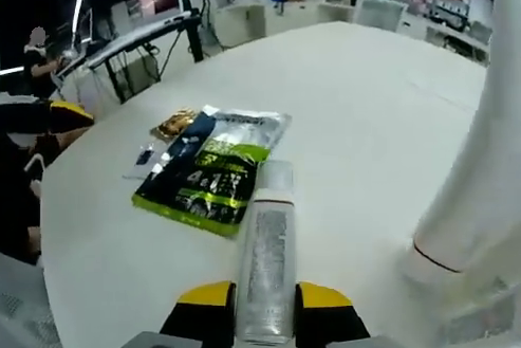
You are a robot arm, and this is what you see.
the silvery-white tube at pixel [266, 287] - width (inches):
1.1
the silvery-white tube at pixel [266, 287] depth estimate (inches):
3.8
